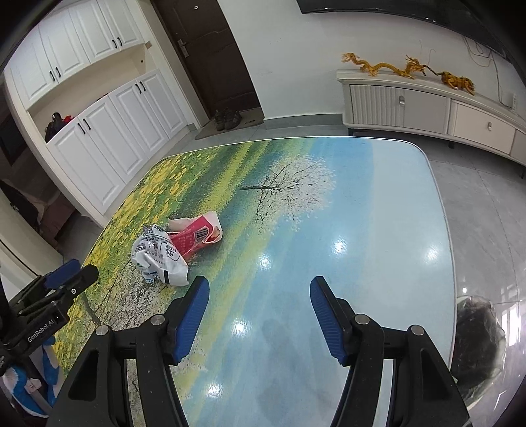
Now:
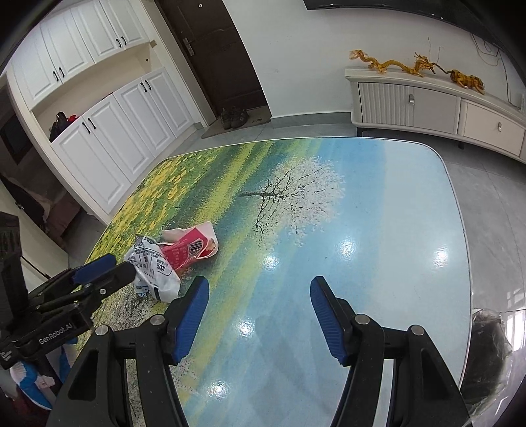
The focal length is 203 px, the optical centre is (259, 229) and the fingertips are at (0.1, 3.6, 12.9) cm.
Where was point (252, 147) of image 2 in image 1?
[250, 146]
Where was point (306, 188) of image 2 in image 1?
[301, 181]
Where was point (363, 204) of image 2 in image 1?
[352, 195]
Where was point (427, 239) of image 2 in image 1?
[415, 233]
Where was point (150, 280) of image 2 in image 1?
[159, 264]
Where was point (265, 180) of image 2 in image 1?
[263, 175]
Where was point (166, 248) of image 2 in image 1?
[173, 236]
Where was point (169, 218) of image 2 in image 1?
[172, 212]
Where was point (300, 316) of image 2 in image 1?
[297, 304]
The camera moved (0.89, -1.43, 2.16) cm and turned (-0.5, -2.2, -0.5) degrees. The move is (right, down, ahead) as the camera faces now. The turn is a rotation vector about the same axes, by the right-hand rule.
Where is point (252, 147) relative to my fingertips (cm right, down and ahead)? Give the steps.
Match in image 1: (250, 146)
Lens distortion: small
Corrected for the turn = (250, 146) rotated by (0.5, 2.2, 0.5) degrees = (259, 144)
Parallax in x = 259 - 252 = 7 px, too small to triangulate
Depth by eye: about 31.3 cm
Right of the camera: about -1.1 cm
Down from the camera: about -13.3 cm
From the fingertips = (right, down, depth) - fingertips = (-1.1, -13.3, 31.3) - (0.1, 3.6, 12.9) = (-1.2, -16.9, 18.4) cm
If I closed now, would that point be between the fingertips? no
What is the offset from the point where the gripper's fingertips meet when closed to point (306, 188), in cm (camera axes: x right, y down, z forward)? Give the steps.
Match in image 1: (301, 181)
Lens distortion: small
Corrected for the turn = (301, 181) rotated by (0.5, 2.2, 0.5) degrees = (310, 179)
Parallax in y = 179 - 188 = -9 px, too small to triangulate
Depth by eye: about 21.4 cm
Right of the camera: about 5.1 cm
Down from the camera: about -4.5 cm
From the fingertips = (right, down, depth) - fingertips = (5.1, -4.5, 21.4) - (0.1, 3.6, 12.9) = (5.0, -8.1, 8.5) cm
If I closed now, would that point be between the fingertips? no
